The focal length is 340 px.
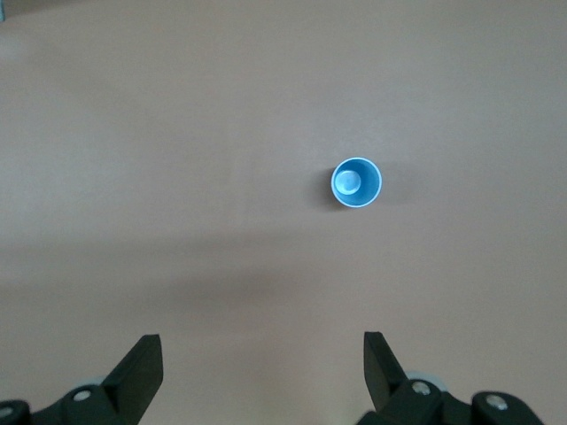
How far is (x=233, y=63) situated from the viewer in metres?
0.64

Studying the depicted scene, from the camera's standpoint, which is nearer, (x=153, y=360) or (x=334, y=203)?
(x=153, y=360)

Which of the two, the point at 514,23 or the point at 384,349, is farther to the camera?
the point at 514,23

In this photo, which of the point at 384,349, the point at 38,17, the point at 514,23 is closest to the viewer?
the point at 384,349

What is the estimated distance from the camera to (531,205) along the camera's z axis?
0.63m

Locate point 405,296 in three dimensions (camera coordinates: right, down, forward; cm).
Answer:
(23.2, 16.0, 66.5)

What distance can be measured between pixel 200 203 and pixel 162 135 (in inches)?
5.83

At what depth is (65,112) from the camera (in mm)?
664

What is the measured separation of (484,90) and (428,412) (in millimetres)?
670

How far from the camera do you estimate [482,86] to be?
24.14 inches

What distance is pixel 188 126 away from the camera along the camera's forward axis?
65.3 centimetres

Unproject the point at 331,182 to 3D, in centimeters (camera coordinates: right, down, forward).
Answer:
(8.0, -5.4, 60.0)

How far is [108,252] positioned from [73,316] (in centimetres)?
16.1

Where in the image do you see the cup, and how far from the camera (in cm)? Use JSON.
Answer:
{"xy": [357, 183], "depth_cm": 63.2}

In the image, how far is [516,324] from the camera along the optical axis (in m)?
0.66

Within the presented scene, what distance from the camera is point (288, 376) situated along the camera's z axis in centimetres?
69.7

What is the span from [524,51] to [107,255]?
2.862 feet

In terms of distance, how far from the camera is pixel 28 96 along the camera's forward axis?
2.180ft
